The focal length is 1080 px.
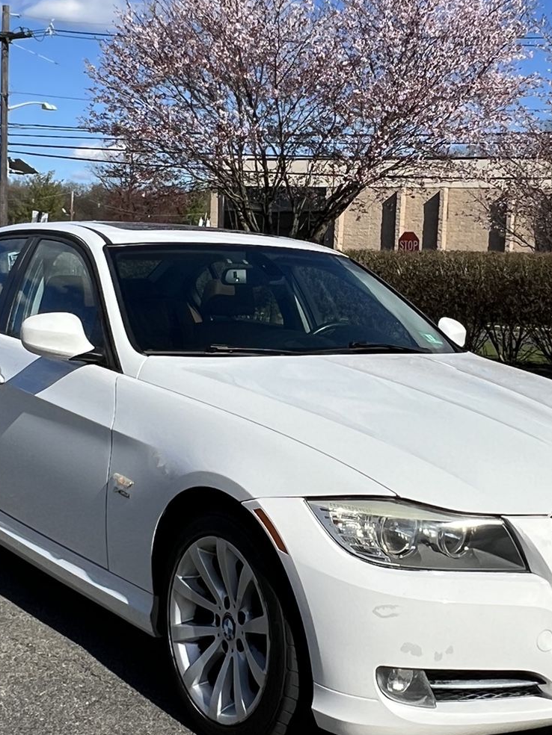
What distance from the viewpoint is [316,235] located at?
65.6 feet

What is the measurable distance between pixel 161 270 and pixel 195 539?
1.40 metres

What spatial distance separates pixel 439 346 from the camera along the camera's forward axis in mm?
4752

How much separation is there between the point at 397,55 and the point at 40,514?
15.9m

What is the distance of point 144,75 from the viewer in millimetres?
19169

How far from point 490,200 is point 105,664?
2810 cm

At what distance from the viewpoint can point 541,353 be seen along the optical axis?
14.0m

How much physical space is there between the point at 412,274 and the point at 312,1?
6.70 meters

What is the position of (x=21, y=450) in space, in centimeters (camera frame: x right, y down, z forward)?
(-99, 32, 430)

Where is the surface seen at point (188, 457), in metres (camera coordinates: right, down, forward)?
(-0.26, 0.27, 3.33)

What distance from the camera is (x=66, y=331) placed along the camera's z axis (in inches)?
155

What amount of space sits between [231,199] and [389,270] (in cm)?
494

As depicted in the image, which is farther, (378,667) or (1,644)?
(1,644)

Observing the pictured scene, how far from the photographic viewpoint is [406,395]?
3609mm

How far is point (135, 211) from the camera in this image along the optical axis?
36983 mm

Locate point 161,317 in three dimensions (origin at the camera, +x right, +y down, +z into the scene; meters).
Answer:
(-0.44, -0.19, 4.14)

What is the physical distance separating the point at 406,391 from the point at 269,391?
1.65 feet

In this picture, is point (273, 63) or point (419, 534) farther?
point (273, 63)

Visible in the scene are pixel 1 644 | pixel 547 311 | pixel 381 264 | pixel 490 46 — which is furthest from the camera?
pixel 490 46

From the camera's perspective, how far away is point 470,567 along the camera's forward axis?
289cm

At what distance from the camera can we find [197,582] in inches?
135

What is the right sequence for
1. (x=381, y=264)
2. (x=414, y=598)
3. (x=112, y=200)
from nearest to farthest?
(x=414, y=598), (x=381, y=264), (x=112, y=200)

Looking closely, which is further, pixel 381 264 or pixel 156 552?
pixel 381 264
